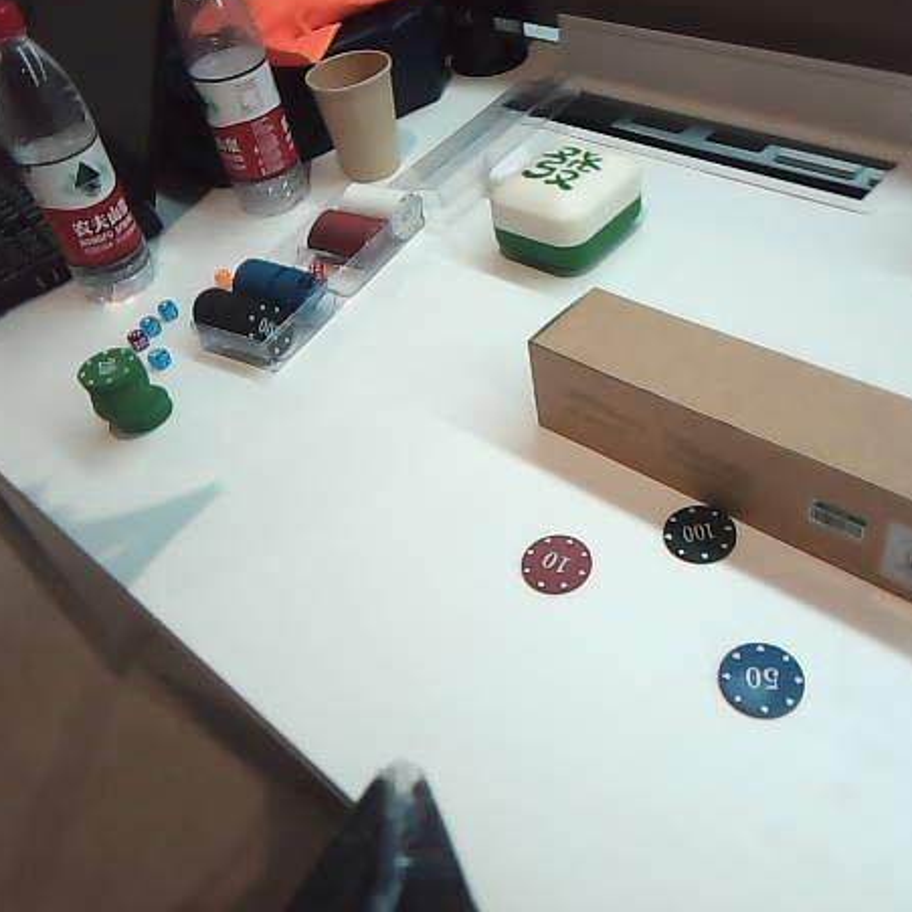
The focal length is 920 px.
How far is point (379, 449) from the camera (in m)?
0.587
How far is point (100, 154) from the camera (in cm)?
70.1
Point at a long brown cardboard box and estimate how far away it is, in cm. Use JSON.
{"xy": [811, 456], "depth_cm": 44.1}
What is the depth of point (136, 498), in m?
0.590
